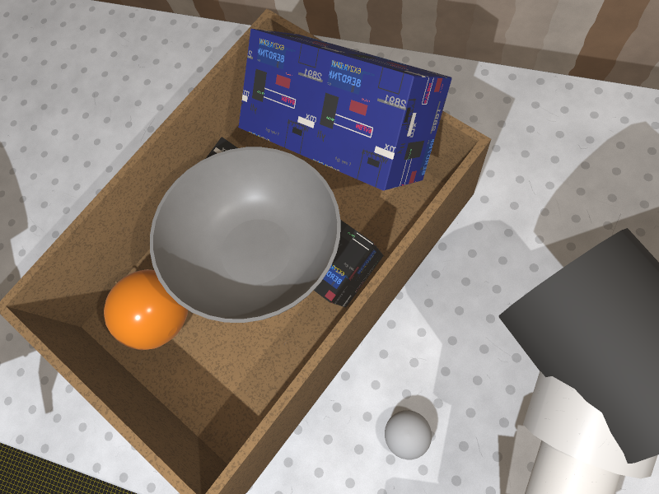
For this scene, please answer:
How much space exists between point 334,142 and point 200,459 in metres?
0.303

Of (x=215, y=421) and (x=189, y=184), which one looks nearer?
(x=189, y=184)

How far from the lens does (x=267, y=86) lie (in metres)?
0.471

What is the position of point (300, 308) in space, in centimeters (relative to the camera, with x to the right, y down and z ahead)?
(-3.1, 6.4, 55.3)

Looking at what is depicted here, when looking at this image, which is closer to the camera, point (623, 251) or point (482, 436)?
point (623, 251)

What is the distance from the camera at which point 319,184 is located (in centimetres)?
46.2

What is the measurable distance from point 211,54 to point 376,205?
298 millimetres

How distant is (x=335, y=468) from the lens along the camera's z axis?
504mm

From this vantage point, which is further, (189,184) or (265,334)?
(265,334)

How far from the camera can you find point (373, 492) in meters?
0.493

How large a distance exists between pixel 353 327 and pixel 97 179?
1.256 feet

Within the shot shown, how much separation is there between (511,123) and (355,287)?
0.257 meters

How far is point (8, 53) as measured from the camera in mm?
715

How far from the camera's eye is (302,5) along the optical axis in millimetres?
783

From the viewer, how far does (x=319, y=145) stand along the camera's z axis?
44.9 centimetres

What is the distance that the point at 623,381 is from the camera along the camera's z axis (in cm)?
29.4

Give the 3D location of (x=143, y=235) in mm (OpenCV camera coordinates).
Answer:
(-201, -12, 572)
